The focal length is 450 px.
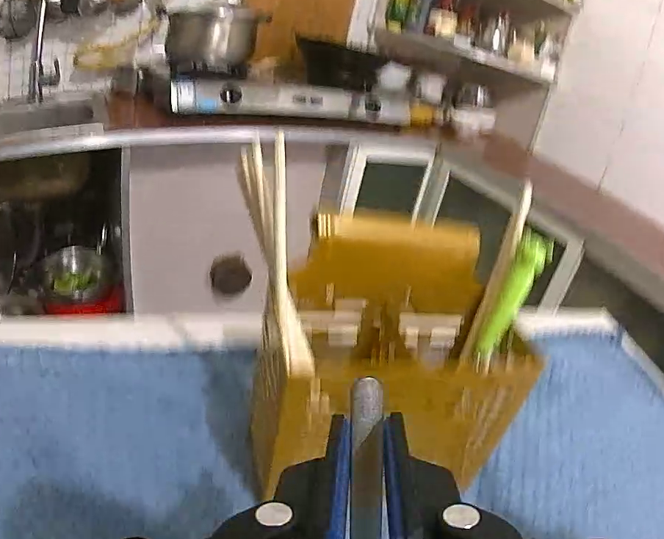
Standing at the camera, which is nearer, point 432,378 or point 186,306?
point 432,378

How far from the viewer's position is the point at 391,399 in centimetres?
21.8

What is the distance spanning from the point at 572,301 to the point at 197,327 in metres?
0.975

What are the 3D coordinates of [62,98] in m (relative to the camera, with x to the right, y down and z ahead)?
(-0.782, -0.511, 1.080)

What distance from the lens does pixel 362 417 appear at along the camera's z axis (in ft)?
0.391

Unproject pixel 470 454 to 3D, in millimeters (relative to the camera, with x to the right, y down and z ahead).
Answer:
(90, 120, 268)

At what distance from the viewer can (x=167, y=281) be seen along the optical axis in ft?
3.791

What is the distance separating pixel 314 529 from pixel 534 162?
1.599 m

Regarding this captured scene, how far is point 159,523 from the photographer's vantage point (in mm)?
229

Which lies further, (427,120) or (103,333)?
(427,120)

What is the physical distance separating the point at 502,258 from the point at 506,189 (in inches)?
38.06

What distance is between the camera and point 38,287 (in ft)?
3.533

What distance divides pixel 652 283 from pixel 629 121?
803 millimetres

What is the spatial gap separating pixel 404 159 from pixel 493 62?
58.0cm

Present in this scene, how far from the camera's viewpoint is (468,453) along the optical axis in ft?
0.878

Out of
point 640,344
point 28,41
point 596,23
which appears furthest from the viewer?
point 596,23

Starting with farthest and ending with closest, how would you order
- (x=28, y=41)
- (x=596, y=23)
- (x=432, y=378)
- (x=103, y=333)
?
(x=596, y=23) > (x=28, y=41) > (x=103, y=333) > (x=432, y=378)

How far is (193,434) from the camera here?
294 millimetres

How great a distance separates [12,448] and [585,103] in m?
1.823

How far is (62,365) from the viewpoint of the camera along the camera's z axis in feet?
1.033

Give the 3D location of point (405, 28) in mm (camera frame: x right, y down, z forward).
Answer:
(264, -944, 1570)

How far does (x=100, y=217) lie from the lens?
1291mm

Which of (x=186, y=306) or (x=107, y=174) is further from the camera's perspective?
(x=186, y=306)
